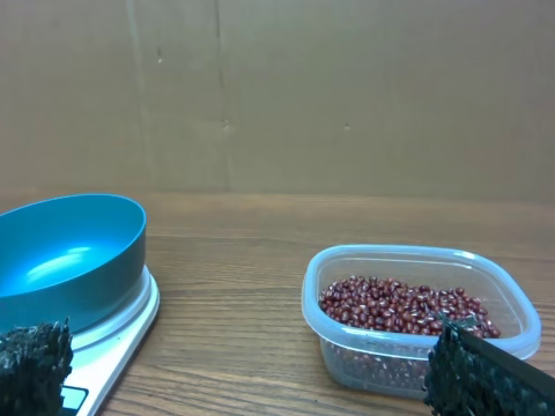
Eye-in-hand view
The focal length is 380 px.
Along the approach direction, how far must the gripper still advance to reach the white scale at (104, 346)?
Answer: ~16.4 cm
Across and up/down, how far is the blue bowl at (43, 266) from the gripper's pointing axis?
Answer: left: 21.9 cm; down: 14.5 cm
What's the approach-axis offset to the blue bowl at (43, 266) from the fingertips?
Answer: ~25.0 cm
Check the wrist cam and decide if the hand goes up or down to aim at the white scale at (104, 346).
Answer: down
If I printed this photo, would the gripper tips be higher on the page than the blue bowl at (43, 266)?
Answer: no
